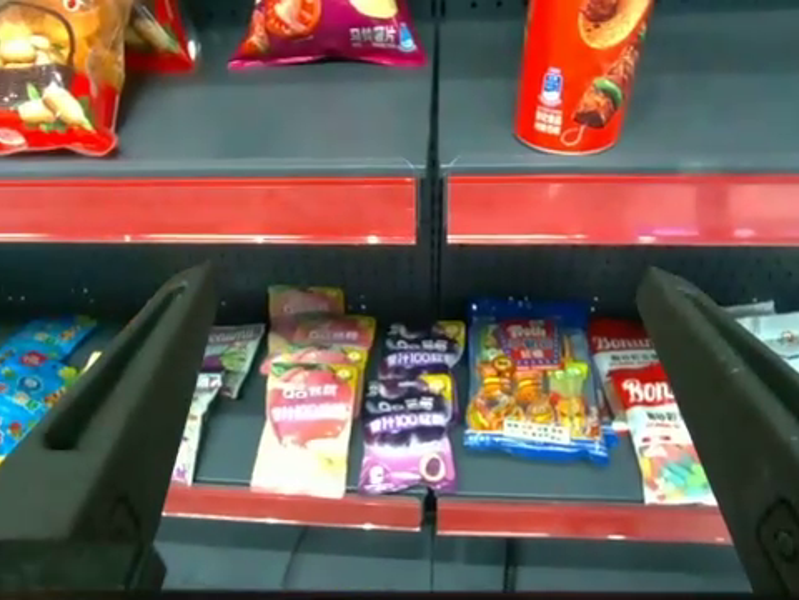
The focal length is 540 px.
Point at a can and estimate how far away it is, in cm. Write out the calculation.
Location: (585, 34)
Opposite edges: (522, 66), (633, 80)
Size in pixels = √((633 - 522)² + (80 - 66)²) = 112 px
Actual size ≈ 6.3 cm
Depth = focal length · actual size / size in pixels = 540 · 6.3 / 112 = 30.4 cm
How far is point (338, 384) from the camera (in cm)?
67.7
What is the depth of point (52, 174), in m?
0.35
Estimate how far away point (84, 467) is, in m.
0.07
